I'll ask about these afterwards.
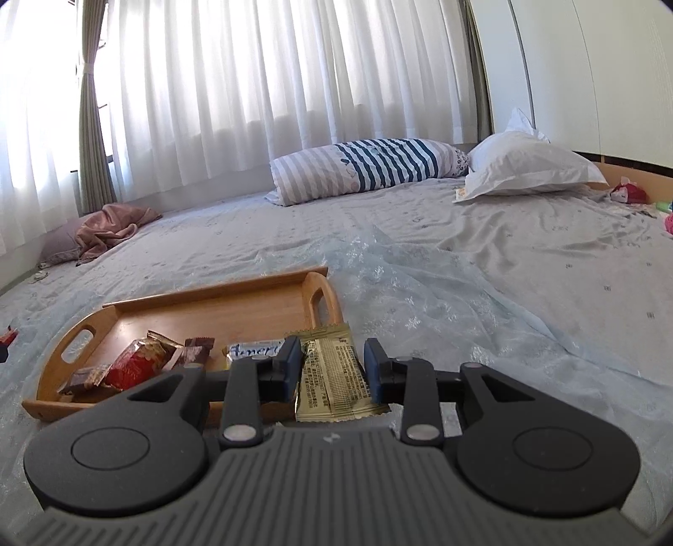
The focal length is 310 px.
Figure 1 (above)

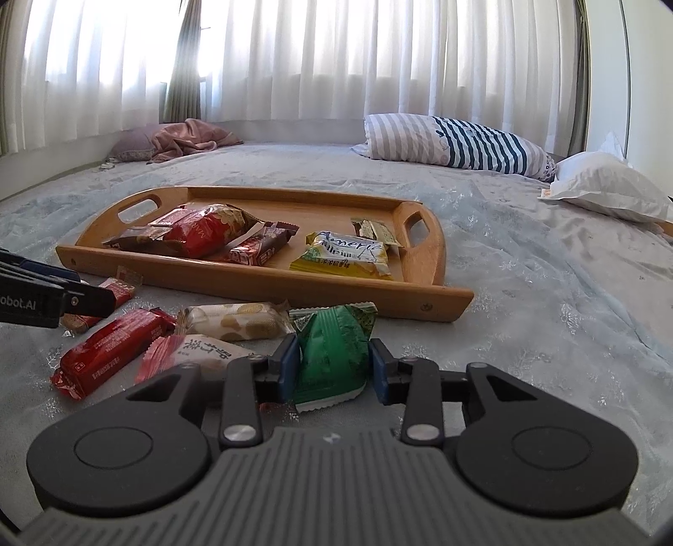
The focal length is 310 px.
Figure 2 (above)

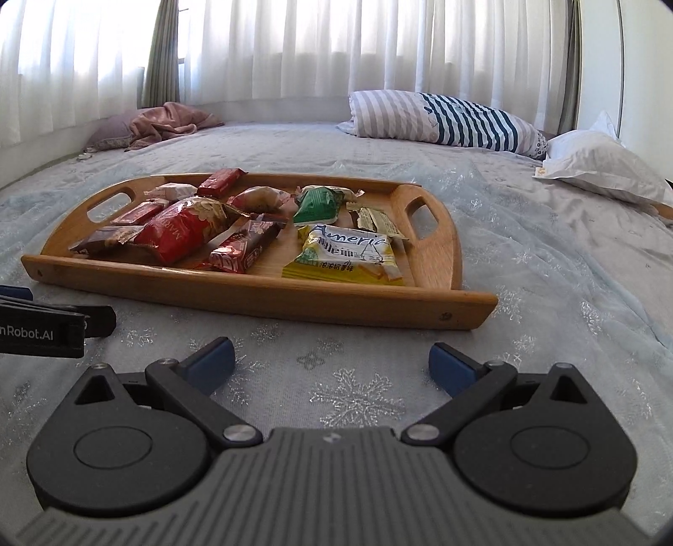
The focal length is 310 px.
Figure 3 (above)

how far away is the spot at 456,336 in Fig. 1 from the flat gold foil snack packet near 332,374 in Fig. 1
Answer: 19.3 cm
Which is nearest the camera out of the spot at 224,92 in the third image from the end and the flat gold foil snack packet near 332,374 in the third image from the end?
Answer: the flat gold foil snack packet near 332,374 in the third image from the end
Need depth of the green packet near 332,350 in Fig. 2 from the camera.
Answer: 12.8 cm
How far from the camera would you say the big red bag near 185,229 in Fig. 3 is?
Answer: 20.6 cm
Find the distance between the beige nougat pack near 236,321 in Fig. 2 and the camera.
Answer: 17.3 cm
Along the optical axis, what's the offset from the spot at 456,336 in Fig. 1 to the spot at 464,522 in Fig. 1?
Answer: -24.9 cm
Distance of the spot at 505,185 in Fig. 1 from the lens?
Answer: 80.1 cm
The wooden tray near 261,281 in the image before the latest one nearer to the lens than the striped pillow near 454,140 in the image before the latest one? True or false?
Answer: true
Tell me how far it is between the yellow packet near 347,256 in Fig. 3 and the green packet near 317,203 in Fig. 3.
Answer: 9.0 cm
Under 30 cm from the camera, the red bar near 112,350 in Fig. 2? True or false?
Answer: true
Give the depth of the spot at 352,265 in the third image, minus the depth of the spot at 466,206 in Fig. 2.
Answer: -21.8 cm
